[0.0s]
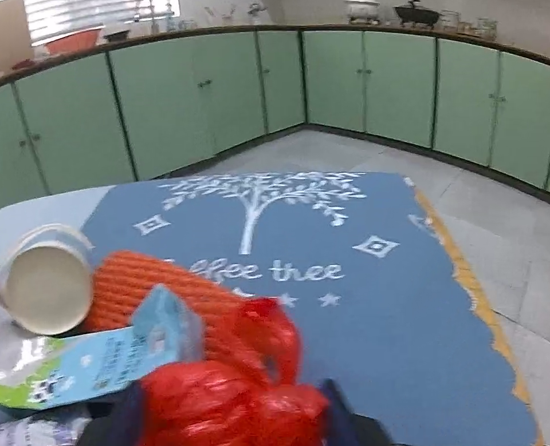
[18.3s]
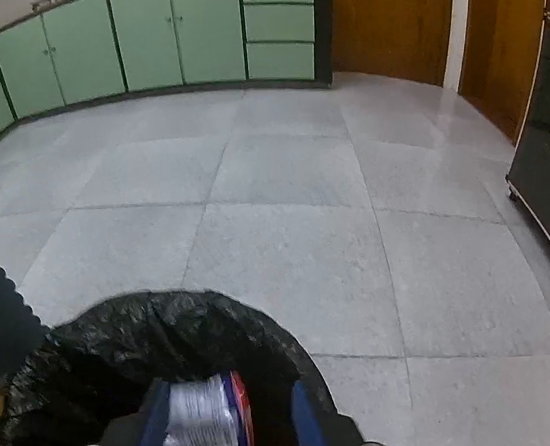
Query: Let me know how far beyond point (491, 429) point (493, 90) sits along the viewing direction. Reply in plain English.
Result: It's 148.1 centimeters deeper.
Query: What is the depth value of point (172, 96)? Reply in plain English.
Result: 195.1 centimeters or so.
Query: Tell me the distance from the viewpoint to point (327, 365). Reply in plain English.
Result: I'd estimate 63.0 centimeters.
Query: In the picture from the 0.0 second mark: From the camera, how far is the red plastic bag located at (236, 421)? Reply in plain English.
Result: Roughly 9.5 centimeters from the viewpoint.
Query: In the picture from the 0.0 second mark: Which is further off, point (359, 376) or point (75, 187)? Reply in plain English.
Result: Farther: point (75, 187)
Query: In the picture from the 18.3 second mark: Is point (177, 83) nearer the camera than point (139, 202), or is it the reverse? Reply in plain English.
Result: Point (139, 202), by the look of it.
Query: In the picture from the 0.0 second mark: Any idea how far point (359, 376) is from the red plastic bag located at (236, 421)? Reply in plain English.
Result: About 8.3 centimeters apart.
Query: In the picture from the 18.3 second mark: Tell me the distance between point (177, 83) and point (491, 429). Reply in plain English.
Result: The distance is about 214.0 centimeters.
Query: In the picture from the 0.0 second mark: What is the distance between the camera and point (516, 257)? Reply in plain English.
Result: Estimated at 111.2 centimeters.
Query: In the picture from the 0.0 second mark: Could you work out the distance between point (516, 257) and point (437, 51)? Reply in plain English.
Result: They're about 123.9 centimeters apart.
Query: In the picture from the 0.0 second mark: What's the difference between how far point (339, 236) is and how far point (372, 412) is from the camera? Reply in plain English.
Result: Approximately 13.0 centimeters.
